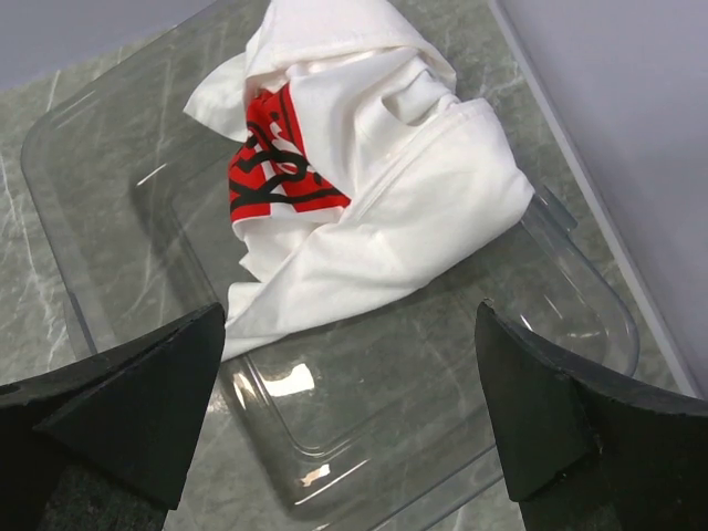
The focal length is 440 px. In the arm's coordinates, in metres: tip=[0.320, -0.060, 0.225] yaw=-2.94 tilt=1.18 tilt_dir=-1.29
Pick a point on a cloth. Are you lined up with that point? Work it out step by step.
Cloth: at (372, 179)
Going straight down, the gripper lands at: (405, 363)
Offset right in the picture ~ -0.013 m
Offset up in the picture ~ 0.121 m
Picture right, in the arm's axes = (cos(yaw), sin(yaw)) = (cos(-2.94), sin(-2.94)) = (-0.980, -0.200)
Picture up, in the arm's axes = (-sin(yaw), cos(yaw)) = (0.200, -0.980)
Move = offset right * picture right + offset up * picture up = -0.013 * (-0.980, -0.200) + 0.121 * (0.200, -0.980) = (0.037, -0.116) m
Target = tip + move = (0.320, -0.060) + (0.037, -0.116) = (0.357, -0.176) m
Distance to move = sqrt(0.037**2 + (-0.116)**2) = 0.122 m
Lined up (within 0.02 m)? 0.122 >= 0.02, so no
